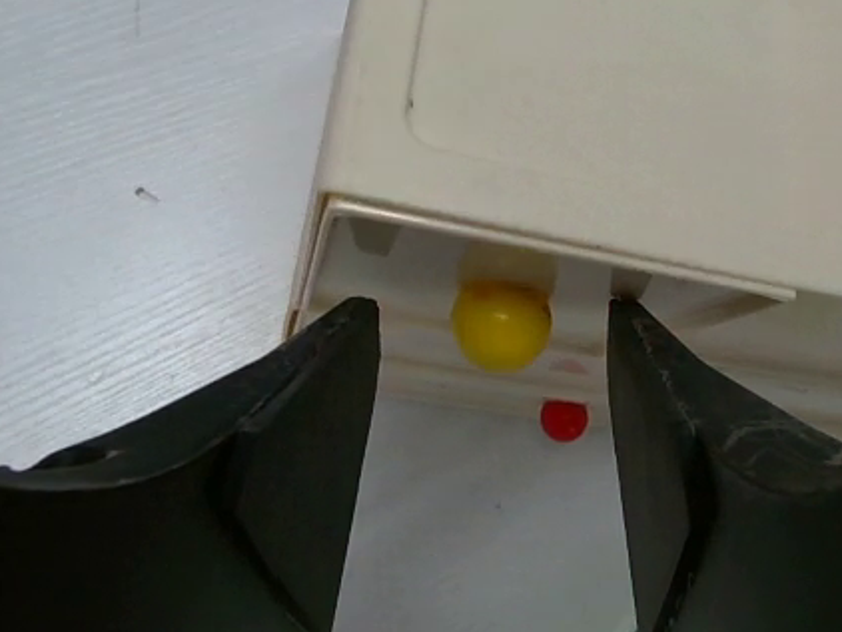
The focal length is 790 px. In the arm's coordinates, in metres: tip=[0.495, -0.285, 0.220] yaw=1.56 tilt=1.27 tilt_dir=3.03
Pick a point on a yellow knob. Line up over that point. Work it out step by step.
Yellow knob: pixel (499, 319)
Going straight down, the gripper lands at: (489, 316)
Offset right in the image ≈ 0.000 m
Offset up in the image ≈ -0.002 m
Image right, in the arm's axes = (cos(yaw), sin(yaw)) = (cos(1.56), sin(1.56)) = (0.011, 1.000)
Image up, in the arm's axes = (-sin(yaw), cos(yaw)) = (-1.000, 0.011)
Move = offset right × image right + offset up × image up = 0.000 × (0.011, 1.000) + (-0.002) × (-1.000, 0.011) = (0.002, 0.000) m
Goal = tip + move = (0.495, -0.285) + (0.002, 0.000) = (0.497, -0.285) m
Distance to move = √(0.002² + 0.000²) = 0.002 m
Already lined up (within 0.02 m)? 0.002 < 0.02, so yes
